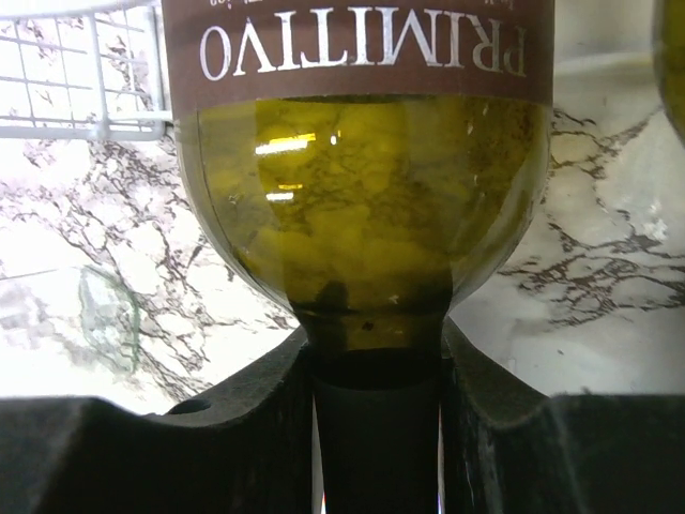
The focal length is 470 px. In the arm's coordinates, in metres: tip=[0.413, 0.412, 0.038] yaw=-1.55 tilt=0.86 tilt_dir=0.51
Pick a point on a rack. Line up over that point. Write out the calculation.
Rack: pixel (54, 66)
Spot straight below the gripper: (408, 308)
Gap right in the image ≈ -0.195 m
Gap up in the image ≈ 0.106 m
Image right, in the arm's axes = (cos(yaw), sin(yaw)) = (cos(-1.55), sin(-1.55)) = (0.021, -1.000)
Image up, in the arm's axes = (-sin(yaw), cos(yaw)) = (1.000, 0.021)
Move = gap right * image right + gap up * image up = -0.195 * (0.021, -1.000) + 0.106 * (1.000, 0.021) = (0.102, 0.197) m
New position = tip + move = (0.413, 0.412) + (0.102, 0.197) = (0.515, 0.609) m
Distance to move = sqrt(0.102^2 + 0.197^2) = 0.222 m
Lined up to begin with (within 0.02 m)? 0.222 >= 0.02, so no
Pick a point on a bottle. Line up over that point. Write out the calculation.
Bottle: pixel (363, 112)
Spot straight below the gripper: (408, 308)
Gap right in the image ≈ 0.036 m, after correcting for the viewing angle (in raw pixels, the point is left of the landing spot)
Gap up in the image ≈ 0.051 m
Image right, in the arm's axes = (cos(yaw), sin(yaw)) = (cos(-1.55), sin(-1.55)) = (0.021, -1.000)
Image up, in the arm's axes = (-sin(yaw), cos(yaw)) = (1.000, 0.021)
Move = gap right * image right + gap up * image up = 0.036 * (0.021, -1.000) + 0.051 * (1.000, 0.021) = (0.052, -0.035) m
New position = tip + move = (0.413, 0.412) + (0.052, -0.035) = (0.465, 0.377) m
Distance to move = sqrt(0.052^2 + (-0.035)^2) = 0.063 m
Lined up to begin with (within 0.02 m)? 0.063 >= 0.02, so no
